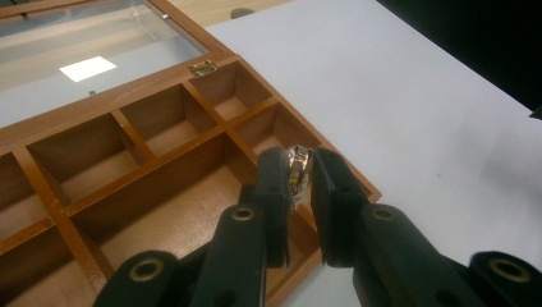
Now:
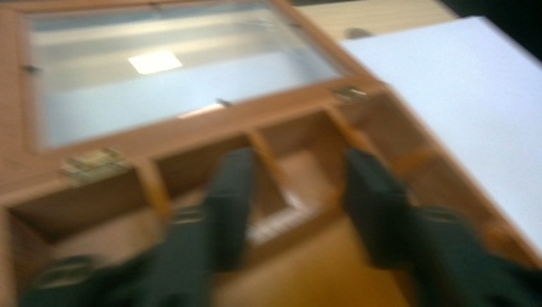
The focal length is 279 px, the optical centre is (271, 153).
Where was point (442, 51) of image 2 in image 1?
[313, 18]
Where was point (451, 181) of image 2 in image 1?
[292, 121]
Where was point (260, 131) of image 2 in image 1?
[123, 110]
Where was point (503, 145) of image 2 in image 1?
[360, 88]
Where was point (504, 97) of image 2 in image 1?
[364, 50]
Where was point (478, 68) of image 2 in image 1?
[344, 28]
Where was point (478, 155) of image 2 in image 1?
[339, 100]
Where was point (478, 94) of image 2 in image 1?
[342, 50]
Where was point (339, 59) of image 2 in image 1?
[200, 40]
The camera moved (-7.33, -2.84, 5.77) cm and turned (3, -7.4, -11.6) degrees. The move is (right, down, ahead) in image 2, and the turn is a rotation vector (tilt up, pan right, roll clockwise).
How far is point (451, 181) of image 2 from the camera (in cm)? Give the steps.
Same point in image 1: (292, 121)
Lens distortion: small
Corrected for the turn = (292, 121) rotated by (-3, 7.4, 11.6) degrees = (333, 144)
Disparity in x = 333 − 451 = -118 px
Pixels from centre = 333 − 271 = 62 px
Depth = (focal length × move right − pixels from centre × move ahead) ÷ disparity = (279 × (-7.33) − 62 × 5.77) ÷ (-118) = (-2045.07 − 357.74) ÷ (-118) = -2402.81 ÷ (-118) = 20.4 cm
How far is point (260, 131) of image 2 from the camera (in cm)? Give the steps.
Same point in image 1: (123, 110)
Lens distortion: small
Corrected for the turn = (123, 110) rotated by (-3, 7.4, 11.6) degrees = (177, 103)
Disparity in x = 177 − 260 = -83 px
Pixels from centre = 177 − 271 = -94 px
Depth = (focal length × move right − pixels from centre × move ahead) ÷ disparity = (279 × (-7.33) − (-94) × 5.77) ÷ (-83) = (-2045.07 − (-542.38)) ÷ (-83) = -1502.69 ÷ (-83) = 18.1 cm
